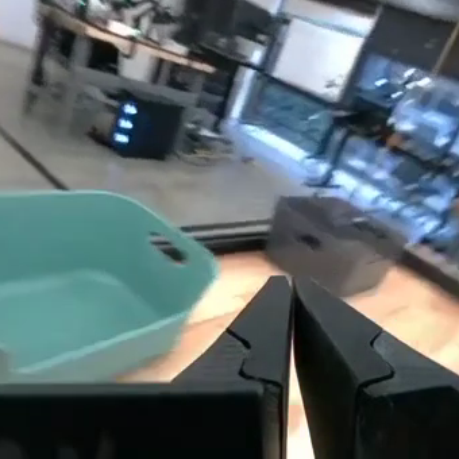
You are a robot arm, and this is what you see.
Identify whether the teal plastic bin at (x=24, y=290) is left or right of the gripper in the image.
Going by the photo, left.
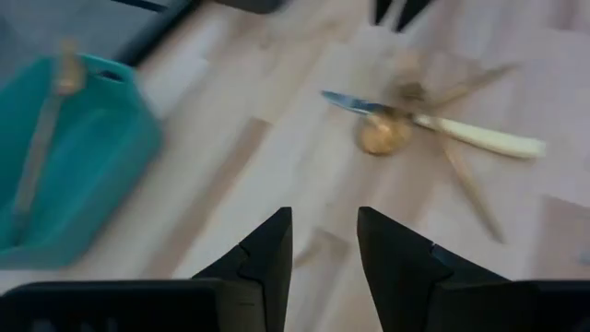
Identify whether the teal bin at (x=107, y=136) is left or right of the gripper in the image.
Going by the photo, left.
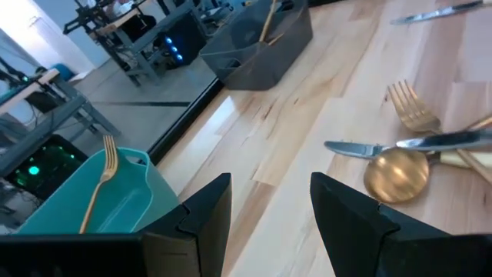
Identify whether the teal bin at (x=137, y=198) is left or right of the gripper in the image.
Going by the photo, left.
